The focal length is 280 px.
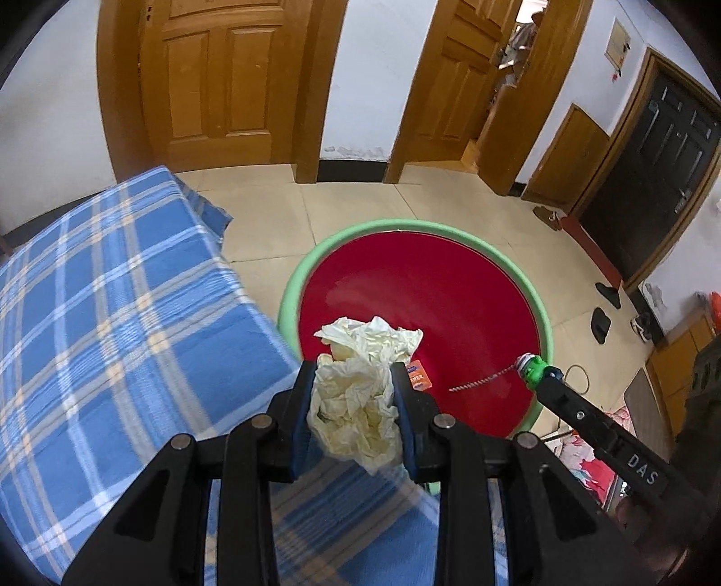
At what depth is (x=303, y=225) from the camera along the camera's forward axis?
3.463 feet

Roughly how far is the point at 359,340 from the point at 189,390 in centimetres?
9.8

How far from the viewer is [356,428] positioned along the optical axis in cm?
9.1

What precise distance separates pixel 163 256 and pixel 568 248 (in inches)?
82.42

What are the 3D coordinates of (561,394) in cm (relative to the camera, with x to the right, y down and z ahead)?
(12.6, 5.9, 12.9)

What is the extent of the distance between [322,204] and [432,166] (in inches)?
36.95

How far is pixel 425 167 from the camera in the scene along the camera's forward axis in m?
1.602

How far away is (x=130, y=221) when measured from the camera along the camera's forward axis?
188mm

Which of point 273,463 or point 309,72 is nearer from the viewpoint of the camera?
point 273,463

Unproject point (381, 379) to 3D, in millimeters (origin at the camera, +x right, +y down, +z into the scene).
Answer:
(10, 32, 108)

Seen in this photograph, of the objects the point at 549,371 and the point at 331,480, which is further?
the point at 549,371

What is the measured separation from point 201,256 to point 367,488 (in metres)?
0.185

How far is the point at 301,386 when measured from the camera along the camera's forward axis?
0.302ft

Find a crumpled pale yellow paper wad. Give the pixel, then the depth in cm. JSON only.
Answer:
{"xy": [361, 397], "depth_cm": 10.1}

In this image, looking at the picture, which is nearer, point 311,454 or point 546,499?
point 546,499

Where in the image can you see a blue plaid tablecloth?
(113,316)

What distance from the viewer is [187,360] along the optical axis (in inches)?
5.27

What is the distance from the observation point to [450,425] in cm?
7.3

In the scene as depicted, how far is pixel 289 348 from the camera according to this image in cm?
15.5
